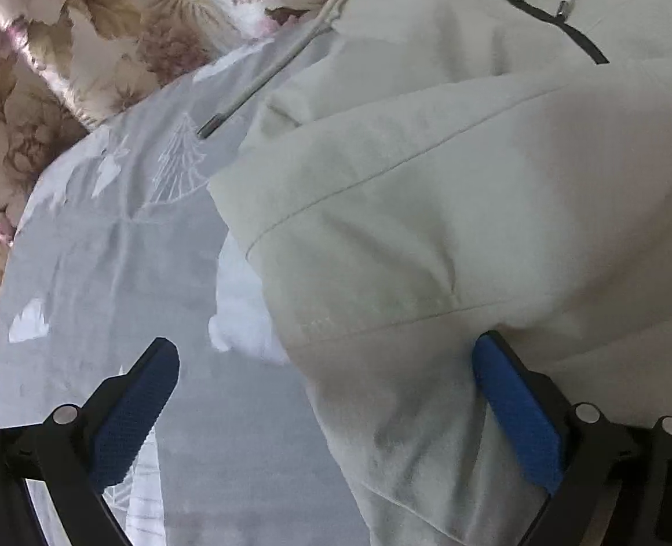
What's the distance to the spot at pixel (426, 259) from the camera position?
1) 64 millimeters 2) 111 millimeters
2)
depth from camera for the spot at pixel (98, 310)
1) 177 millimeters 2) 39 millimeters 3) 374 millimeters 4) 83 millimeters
1)
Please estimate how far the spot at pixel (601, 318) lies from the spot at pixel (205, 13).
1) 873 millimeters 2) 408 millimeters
2)
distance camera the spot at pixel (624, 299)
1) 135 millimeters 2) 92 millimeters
2)
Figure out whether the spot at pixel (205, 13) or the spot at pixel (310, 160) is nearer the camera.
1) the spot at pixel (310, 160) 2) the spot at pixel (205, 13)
1)
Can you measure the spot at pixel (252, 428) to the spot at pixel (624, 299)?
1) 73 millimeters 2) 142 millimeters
2)
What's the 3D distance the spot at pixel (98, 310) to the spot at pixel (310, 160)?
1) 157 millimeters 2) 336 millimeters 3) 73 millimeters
1)
